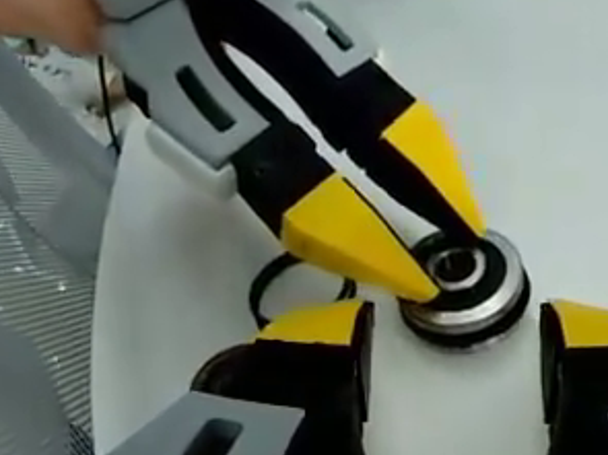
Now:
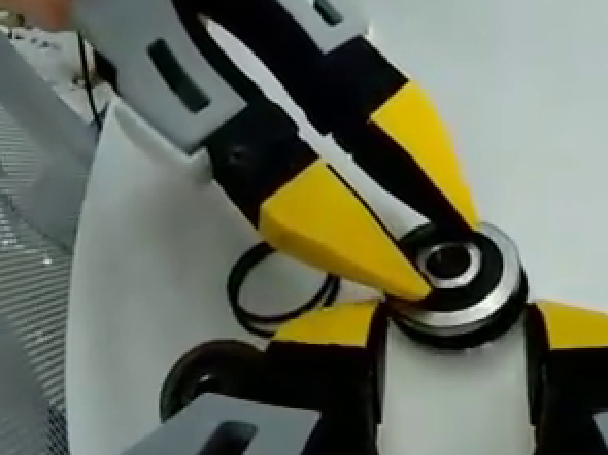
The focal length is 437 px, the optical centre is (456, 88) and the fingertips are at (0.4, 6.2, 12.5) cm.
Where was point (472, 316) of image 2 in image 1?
[477, 315]
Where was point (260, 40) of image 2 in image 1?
[278, 64]
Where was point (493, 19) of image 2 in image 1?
[497, 38]
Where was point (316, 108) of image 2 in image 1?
[331, 126]
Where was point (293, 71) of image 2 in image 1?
[309, 93]
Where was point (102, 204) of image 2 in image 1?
[127, 221]
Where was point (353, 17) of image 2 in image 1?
[364, 42]
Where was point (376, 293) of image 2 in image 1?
[385, 296]
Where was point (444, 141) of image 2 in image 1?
[451, 155]
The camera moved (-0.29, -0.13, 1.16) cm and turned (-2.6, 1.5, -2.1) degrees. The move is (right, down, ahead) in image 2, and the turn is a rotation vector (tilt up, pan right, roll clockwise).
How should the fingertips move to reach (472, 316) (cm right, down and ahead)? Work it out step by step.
Match in image 1: (477, 315)
Lens distortion: significant, but it mostly cancels in the depth
With the camera's turn undone = (477, 315) rotated by (2.6, -1.5, 2.1) degrees = (457, 291)
Disparity in y = 291 - 316 = -25 px
Pixels from centre = 291 - 88 = 203 px
Depth = (focal length × move down - pixels from centre × move ahead) / disparity = (437 × (-0.13) - 203 × 1.16) / (-25) = (-56.81 - 235.48) / (-25) = -292.29 / (-25) = 11.7 cm
Right of the camera ≈ 0.5 cm
Down from the camera ≈ 6.8 cm
From the fingertips = (right, down, depth) - fingertips = (0.5, 6.8, 11.7) - (0.4, 6.2, 12.5) = (0.1, 0.6, -0.8) cm
If I closed now, would that point be between the fingertips? yes
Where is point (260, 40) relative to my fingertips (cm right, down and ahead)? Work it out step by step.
Match in image 1: (278, 64)
Lens distortion: too large to triangulate
Depth ≈ 13.7 cm
Right of the camera ≈ -6.6 cm
Down from the camera ≈ -1.6 cm
From the fingertips = (right, down, depth) - fingertips = (-6.6, -1.6, 13.7) - (0.4, 6.2, 12.5) = (-7.0, -7.8, 1.2) cm
If I closed now, would that point be between the fingertips? no
